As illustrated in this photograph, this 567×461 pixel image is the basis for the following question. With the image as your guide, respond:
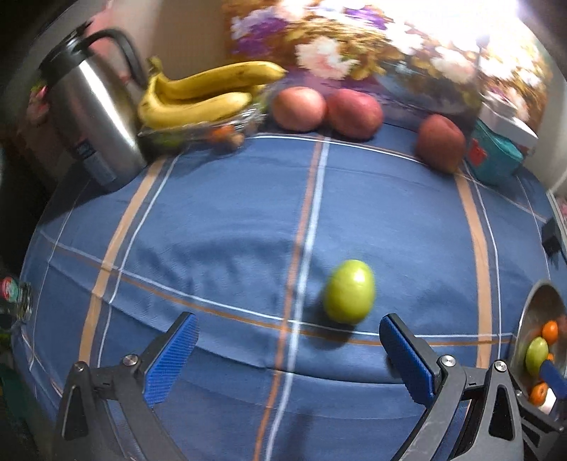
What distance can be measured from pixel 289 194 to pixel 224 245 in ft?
0.280

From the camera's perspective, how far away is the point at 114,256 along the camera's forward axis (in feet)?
0.662

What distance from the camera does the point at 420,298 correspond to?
167mm

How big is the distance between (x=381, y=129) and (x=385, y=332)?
11.87 inches

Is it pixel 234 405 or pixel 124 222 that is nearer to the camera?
pixel 234 405

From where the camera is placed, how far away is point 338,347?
0.157 m

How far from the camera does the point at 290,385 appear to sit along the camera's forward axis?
14.6 centimetres

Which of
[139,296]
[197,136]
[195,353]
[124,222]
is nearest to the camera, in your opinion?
[195,353]

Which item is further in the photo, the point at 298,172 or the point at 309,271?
the point at 298,172

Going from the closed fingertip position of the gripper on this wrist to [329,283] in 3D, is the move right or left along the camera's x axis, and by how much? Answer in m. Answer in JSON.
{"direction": "right", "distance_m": 0.031}

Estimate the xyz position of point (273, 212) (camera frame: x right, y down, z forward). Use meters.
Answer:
(-0.013, -0.036, 0.213)

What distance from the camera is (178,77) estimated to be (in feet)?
0.719

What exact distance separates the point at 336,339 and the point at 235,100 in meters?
0.280

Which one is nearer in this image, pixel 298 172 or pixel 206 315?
pixel 206 315

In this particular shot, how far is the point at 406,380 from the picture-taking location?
72mm

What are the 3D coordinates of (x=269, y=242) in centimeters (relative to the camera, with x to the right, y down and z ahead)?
(-1.6, -0.7, 19.9)

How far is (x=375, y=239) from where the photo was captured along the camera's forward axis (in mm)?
195

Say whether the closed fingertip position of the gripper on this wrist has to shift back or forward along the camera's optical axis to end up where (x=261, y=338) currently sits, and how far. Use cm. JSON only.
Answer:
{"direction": "forward", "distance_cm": 3.2}

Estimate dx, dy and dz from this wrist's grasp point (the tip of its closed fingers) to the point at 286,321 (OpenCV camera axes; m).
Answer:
(0.000, 0.022, 0.038)

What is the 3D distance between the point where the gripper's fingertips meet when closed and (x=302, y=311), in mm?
45

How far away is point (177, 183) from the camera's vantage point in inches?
9.54

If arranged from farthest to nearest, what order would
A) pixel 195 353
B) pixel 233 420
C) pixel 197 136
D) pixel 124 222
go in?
pixel 197 136
pixel 124 222
pixel 195 353
pixel 233 420

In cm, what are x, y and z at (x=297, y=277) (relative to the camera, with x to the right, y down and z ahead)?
(0.9, 2.4, 18.4)

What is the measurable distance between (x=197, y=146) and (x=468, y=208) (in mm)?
374

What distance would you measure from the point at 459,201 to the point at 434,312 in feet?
0.511

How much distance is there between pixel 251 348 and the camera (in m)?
0.159

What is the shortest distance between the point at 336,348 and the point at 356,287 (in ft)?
0.177
